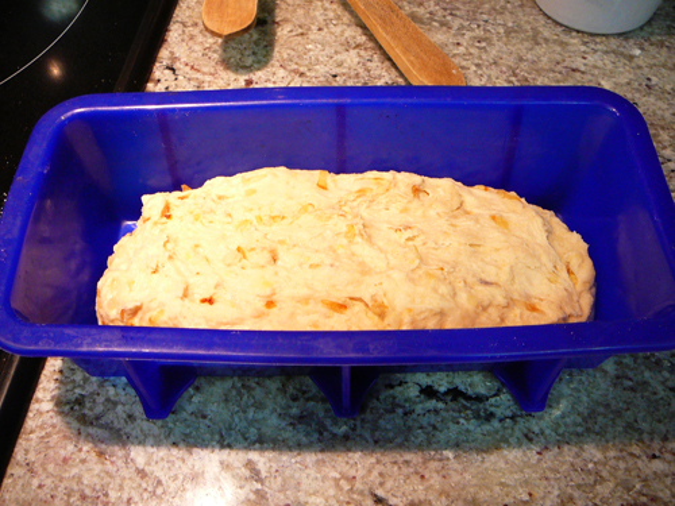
> How long is the raised dough at (343, 257) in actual size? Measure in meters. Number only.
0.205
> How far away from the viewer does the raised dough at (343, 257) sit? Measure in meters. Number only.
0.370
